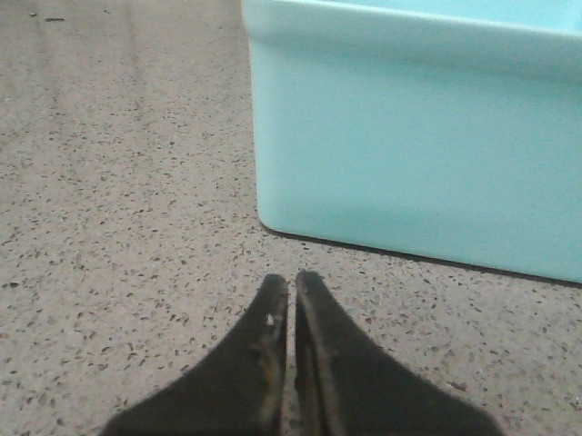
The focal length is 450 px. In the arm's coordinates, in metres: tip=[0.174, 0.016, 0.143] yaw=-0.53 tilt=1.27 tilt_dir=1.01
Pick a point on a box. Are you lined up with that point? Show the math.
Box: pixel (419, 123)
Spot straight below the gripper: (270, 406)
Offset right in the image ≈ 0.042 m
Offset up in the image ≈ 0.070 m
Image right, in the arm's axes = (cos(yaw), sin(yaw)) = (cos(-0.53), sin(-0.53)) = (0.863, -0.506)
Image up, in the arm's axes = (-sin(yaw), cos(yaw)) = (0.506, 0.863)
Move = offset right × image right + offset up × image up = 0.042 × (0.863, -0.506) + 0.070 × (0.506, 0.863) = (0.072, 0.039) m
New position = tip + move = (0.174, 0.016) + (0.072, 0.039) = (0.246, 0.055) m
Length of the move = √(0.072² + 0.039²) = 0.082 m
Lined up (within 0.02 m)? 0.082 ≥ 0.02, so no
